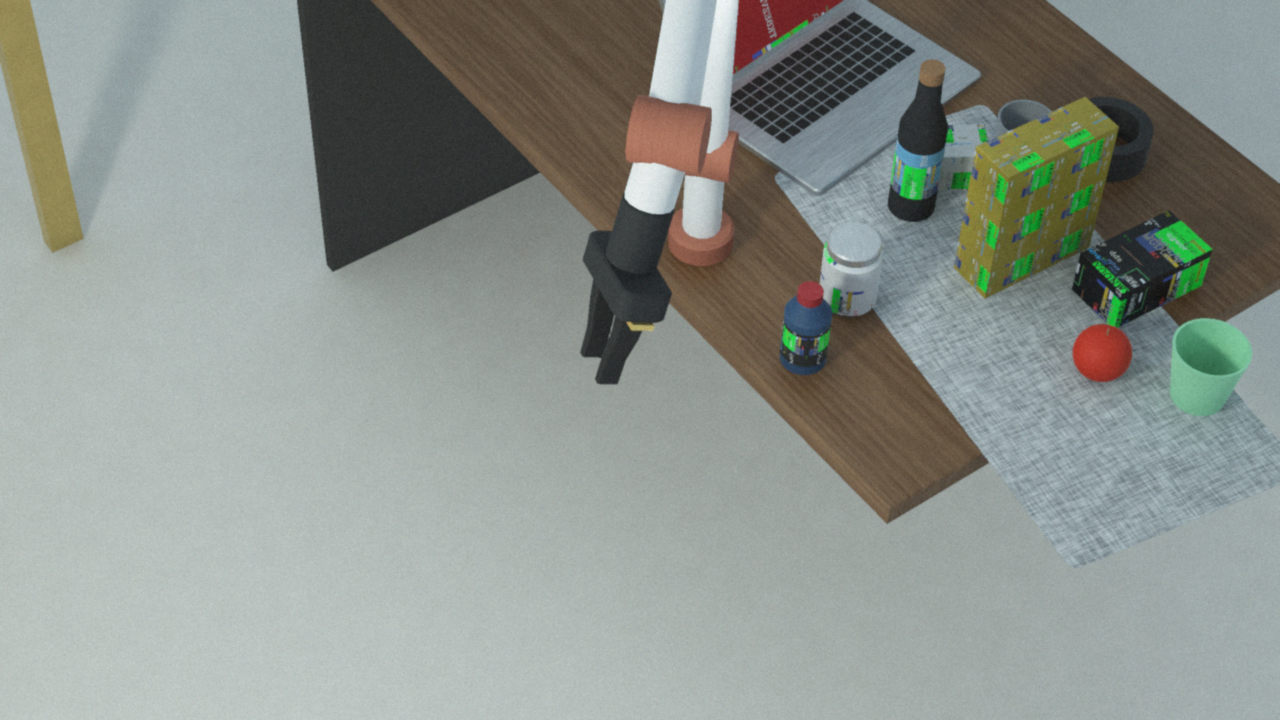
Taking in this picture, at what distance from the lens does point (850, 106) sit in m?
3.01

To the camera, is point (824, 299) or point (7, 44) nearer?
point (824, 299)

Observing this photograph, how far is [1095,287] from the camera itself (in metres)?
2.77

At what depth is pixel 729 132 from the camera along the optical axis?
2.72m

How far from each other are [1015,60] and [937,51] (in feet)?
0.35

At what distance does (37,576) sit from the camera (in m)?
3.39

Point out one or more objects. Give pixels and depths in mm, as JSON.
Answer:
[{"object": "laptop", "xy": [827, 84], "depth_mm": 3039}, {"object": "box", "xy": [1034, 196], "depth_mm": 2710}]

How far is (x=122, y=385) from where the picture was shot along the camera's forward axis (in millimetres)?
3641

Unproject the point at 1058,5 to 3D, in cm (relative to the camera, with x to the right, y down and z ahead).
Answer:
(78.8, -66.7, 431.7)

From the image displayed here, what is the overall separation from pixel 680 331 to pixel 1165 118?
3.251 ft

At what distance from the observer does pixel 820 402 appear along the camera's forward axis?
2690mm

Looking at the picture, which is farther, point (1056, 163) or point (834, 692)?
point (834, 692)

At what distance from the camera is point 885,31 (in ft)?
10.21

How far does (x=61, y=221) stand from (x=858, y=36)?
4.735 ft

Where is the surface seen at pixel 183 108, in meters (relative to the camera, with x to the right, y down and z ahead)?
(-0.810, -0.446, 4.070)

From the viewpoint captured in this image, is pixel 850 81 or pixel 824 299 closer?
pixel 824 299

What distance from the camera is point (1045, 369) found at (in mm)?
2732

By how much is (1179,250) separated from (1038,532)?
82.0 cm
